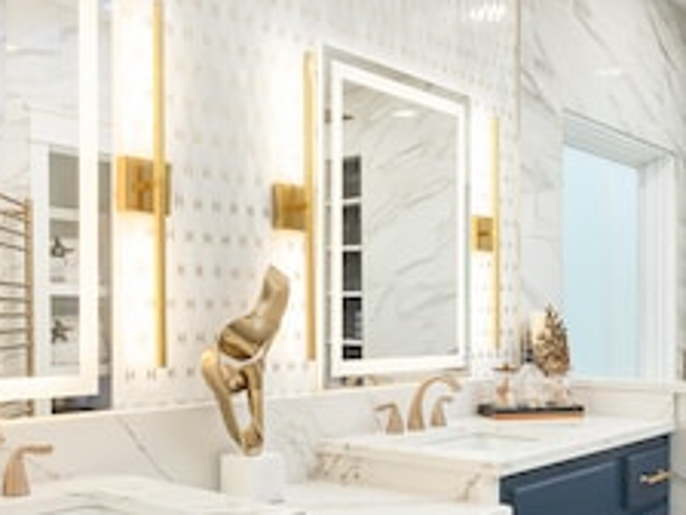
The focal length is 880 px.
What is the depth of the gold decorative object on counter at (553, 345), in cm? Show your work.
Opposite edges: (551, 306), (551, 377)
True span: about 23.6 cm
Span in the image = 377 - 306 = 71 px
Distance from the camera = focal length * true span / span in the image = 880 * 23.6 / 71 = 292.5 cm
